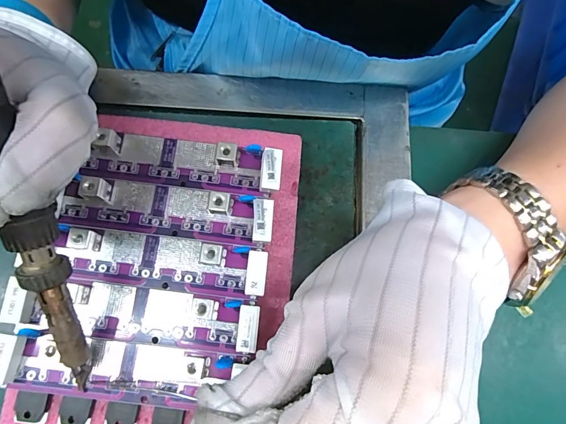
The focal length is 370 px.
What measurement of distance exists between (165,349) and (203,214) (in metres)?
0.072

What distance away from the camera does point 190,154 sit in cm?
20.7

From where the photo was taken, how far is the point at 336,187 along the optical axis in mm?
230

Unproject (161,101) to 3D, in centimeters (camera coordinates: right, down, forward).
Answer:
(-7.6, -6.8, 23.7)

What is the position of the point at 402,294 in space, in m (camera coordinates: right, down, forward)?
(0.038, 0.027, 0.118)

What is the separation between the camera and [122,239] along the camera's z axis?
0.193 m

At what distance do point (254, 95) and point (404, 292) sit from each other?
0.170m

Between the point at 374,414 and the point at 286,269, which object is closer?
the point at 374,414

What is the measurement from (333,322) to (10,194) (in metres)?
0.114

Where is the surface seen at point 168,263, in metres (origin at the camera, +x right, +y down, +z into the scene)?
(-0.060, 0.027, 0.191)

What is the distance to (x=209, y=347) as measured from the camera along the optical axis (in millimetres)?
179

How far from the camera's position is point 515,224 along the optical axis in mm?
145

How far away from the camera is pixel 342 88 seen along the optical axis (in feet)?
0.803

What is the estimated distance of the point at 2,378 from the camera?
163 millimetres

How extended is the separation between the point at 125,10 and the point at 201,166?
0.887 feet

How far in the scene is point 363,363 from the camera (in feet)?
0.357

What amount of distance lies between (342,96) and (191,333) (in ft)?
0.560

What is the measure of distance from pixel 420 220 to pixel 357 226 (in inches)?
3.09

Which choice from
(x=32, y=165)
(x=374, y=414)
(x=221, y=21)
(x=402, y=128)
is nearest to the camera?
(x=374, y=414)

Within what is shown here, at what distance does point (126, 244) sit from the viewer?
19.3cm

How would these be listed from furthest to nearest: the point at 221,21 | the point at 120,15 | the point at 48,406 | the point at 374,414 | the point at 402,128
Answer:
the point at 120,15 > the point at 402,128 > the point at 221,21 > the point at 48,406 > the point at 374,414

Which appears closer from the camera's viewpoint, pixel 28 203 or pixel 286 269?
pixel 28 203

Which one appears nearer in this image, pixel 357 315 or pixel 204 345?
pixel 357 315
